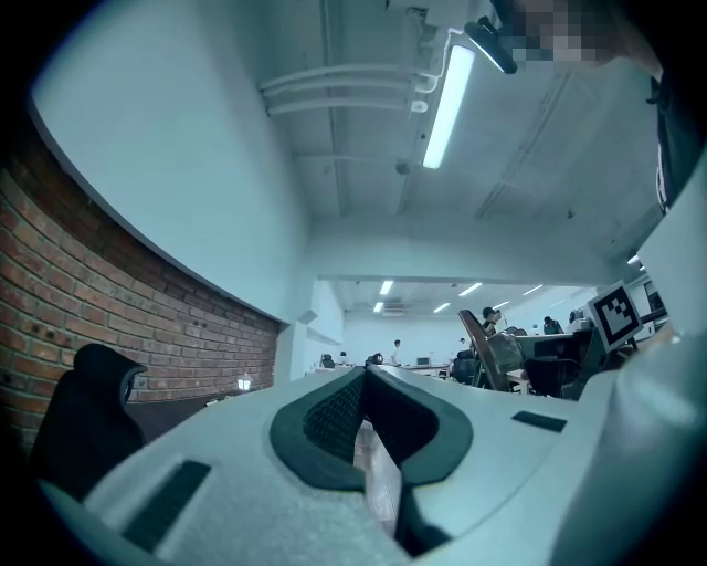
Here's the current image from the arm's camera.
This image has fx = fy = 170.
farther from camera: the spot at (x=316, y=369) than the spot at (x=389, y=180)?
yep

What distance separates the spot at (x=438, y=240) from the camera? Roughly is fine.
2.5 m

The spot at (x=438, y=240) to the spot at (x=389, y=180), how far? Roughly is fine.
1.2 m

